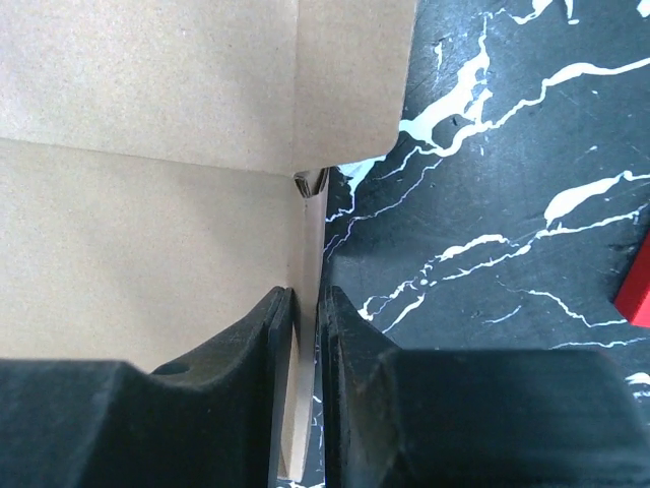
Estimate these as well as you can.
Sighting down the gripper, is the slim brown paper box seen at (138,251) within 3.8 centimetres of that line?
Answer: no
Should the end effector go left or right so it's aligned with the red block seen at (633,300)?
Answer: Going by the photo, right.
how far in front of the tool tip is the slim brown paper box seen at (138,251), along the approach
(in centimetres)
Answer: 2.7 centimetres from the fingertips.
